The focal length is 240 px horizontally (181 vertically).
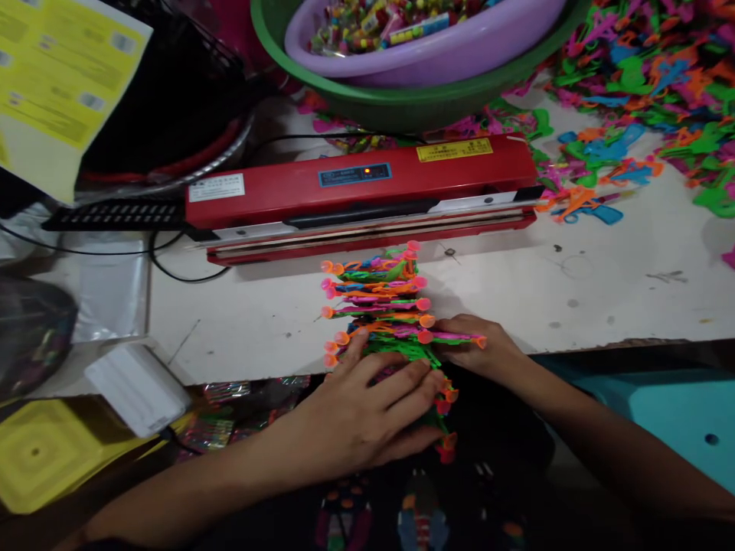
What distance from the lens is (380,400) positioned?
16.4 centimetres

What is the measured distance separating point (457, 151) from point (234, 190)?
0.282 meters

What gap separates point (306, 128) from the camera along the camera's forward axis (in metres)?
0.428

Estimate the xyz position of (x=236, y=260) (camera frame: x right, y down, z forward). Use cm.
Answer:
(-17.4, -2.6, 34.0)

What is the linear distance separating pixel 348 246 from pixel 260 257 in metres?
0.120

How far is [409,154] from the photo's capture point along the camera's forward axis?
296mm

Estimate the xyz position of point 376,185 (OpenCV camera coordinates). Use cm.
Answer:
(1.3, -14.6, 29.5)

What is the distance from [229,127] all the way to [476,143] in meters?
0.311

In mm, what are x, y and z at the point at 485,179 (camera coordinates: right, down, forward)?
(144, -154, 285)

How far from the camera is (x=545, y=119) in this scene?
0.362m

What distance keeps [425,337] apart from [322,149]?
0.424 metres

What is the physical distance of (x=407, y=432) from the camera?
0.611 ft

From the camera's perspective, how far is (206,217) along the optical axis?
0.319m

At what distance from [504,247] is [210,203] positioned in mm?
407

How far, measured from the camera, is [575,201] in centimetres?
33.6

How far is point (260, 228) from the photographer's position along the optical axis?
0.291 meters

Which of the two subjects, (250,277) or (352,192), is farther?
(250,277)

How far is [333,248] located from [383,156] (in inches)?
6.41

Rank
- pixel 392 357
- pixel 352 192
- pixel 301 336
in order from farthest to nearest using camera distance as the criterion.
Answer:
1. pixel 301 336
2. pixel 352 192
3. pixel 392 357

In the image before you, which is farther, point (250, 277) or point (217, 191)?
point (250, 277)

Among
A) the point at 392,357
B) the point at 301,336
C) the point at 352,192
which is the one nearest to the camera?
the point at 392,357

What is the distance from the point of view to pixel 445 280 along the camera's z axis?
35.0cm
